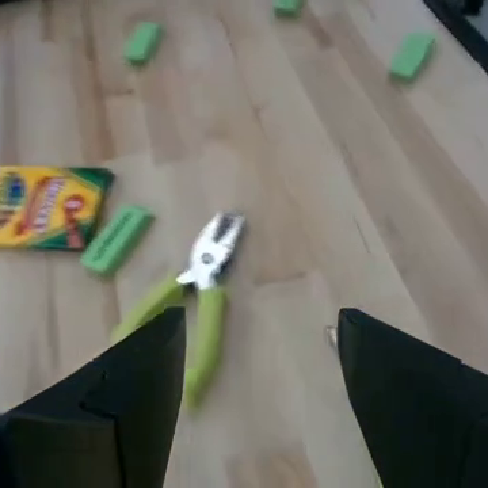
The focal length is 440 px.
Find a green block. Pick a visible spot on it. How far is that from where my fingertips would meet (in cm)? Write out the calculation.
Where the fingertips would meet: pixel (262, 325), depth ≈ 11.0 cm
Green block: pixel (117, 240), depth ≈ 30.1 cm
Forward = object depth − fingertip depth = 30.1 − 11.0 = 19.1 cm
Right of the fingertips ≈ -8.2 cm
Down from the fingertips ≈ -2.4 cm
Total distance = √(forward² + right² + down²) = √(19.1² + (-8.2)² + (-2.4)²) = 20.9 cm
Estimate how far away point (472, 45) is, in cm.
36.4
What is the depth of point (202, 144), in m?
0.348
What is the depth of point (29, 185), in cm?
33.6
